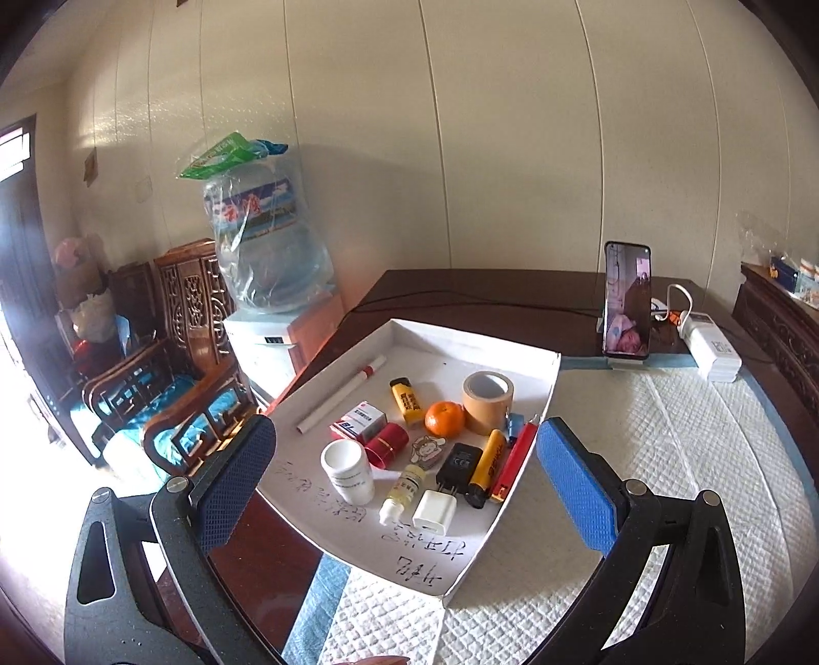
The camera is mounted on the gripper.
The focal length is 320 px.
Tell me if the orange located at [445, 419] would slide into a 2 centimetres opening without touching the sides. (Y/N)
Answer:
N
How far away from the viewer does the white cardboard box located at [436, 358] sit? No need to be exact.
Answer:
43 centimetres
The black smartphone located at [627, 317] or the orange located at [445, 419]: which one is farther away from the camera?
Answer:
the black smartphone
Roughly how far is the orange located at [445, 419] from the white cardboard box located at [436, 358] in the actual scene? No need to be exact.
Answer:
15 centimetres
